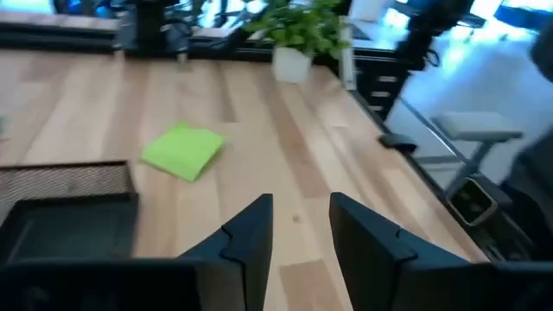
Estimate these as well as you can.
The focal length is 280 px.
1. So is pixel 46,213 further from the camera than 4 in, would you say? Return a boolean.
True
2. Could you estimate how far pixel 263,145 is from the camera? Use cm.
38.4 cm
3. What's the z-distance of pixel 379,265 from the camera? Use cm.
6.6 cm
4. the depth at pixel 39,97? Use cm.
37.6 cm
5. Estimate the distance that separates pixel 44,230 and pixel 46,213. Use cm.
1.8 cm
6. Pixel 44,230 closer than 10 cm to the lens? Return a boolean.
False
